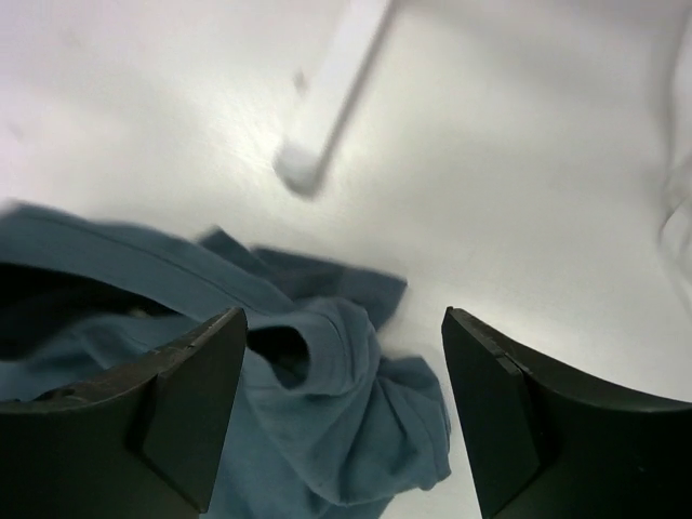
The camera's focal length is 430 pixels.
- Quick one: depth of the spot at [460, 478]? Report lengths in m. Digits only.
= 0.303
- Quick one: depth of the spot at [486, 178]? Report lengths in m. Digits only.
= 0.316
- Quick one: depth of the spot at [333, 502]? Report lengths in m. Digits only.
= 0.237
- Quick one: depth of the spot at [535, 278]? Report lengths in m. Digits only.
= 0.309
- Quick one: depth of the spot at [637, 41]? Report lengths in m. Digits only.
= 0.315
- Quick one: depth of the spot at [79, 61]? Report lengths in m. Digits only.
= 0.344
